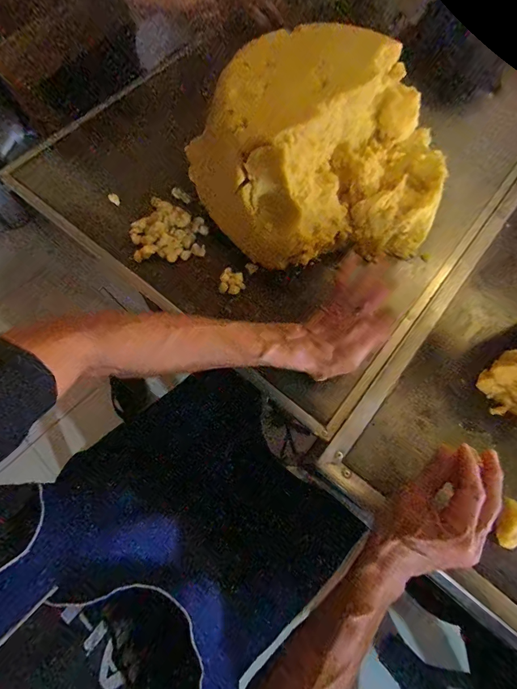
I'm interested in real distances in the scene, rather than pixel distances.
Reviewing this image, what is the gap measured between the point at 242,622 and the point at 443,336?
0.409 m

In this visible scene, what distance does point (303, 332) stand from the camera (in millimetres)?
419

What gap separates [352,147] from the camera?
49.2 cm

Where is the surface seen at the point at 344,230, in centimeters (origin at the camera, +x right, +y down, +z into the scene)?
(11.9, -15.8, 49.0)

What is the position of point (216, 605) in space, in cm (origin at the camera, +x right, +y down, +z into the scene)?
(-4.3, 26.9, 36.2)

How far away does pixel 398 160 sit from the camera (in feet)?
1.674

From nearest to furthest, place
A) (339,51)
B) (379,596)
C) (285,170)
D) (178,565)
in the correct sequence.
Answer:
(379,596), (178,565), (285,170), (339,51)

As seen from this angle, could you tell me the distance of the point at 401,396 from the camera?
1.457 feet

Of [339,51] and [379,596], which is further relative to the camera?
[339,51]

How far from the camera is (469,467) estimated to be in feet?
1.107

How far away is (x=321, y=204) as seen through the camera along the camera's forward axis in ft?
1.482

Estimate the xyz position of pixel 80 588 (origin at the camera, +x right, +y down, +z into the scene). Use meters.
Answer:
(-0.168, 0.231, 0.334)

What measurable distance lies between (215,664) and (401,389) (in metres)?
0.352

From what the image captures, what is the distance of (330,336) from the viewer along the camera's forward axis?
41.8 centimetres

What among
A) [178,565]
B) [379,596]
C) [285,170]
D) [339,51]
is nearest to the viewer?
[379,596]

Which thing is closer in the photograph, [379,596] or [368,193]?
[379,596]

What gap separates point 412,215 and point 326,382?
0.267 meters

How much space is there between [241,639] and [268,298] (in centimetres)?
38.9

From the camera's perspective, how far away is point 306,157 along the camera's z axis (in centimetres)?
42.8

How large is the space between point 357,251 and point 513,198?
28.4cm

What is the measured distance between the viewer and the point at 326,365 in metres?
0.427

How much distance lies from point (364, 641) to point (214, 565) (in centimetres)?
16.1

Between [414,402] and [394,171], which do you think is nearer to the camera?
[414,402]
